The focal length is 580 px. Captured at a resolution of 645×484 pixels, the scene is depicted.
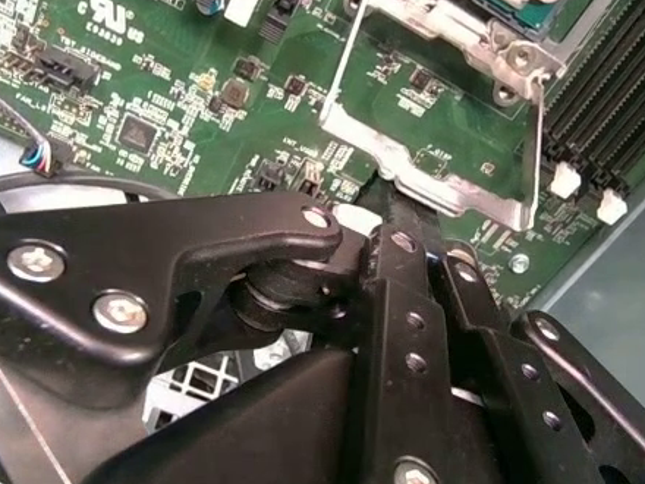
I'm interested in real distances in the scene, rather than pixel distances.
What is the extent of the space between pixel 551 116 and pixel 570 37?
0.03 m

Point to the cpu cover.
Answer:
(455, 188)

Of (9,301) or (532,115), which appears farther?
(532,115)

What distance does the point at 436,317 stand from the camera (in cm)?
9.6

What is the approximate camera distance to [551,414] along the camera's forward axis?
8.5cm

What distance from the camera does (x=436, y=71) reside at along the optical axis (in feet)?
0.60

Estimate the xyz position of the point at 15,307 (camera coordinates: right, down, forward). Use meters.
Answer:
(-0.034, 0.007, 0.066)

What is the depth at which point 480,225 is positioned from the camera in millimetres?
214

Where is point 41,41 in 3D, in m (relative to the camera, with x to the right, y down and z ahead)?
(-0.088, -0.063, 0.185)

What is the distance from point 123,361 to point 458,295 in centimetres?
6.9

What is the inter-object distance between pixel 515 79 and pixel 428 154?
3.8cm

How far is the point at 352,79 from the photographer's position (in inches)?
7.37

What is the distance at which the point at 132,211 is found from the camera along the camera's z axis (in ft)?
0.30

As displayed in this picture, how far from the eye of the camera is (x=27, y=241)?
0.07 metres

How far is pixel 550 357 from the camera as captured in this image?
0.11 m

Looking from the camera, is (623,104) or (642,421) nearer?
(642,421)

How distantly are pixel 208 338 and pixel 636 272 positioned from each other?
6.06 inches

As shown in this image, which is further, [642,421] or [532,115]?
[532,115]
